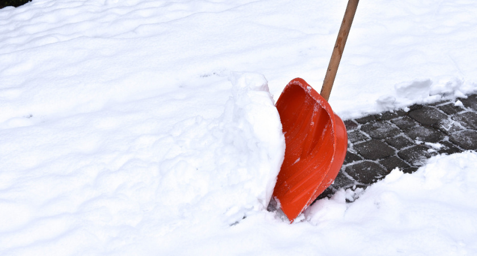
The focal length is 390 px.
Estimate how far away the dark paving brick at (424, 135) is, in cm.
282.6
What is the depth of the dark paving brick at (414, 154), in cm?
261.9
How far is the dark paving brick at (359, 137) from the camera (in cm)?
283.2
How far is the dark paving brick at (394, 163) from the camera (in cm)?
256.1
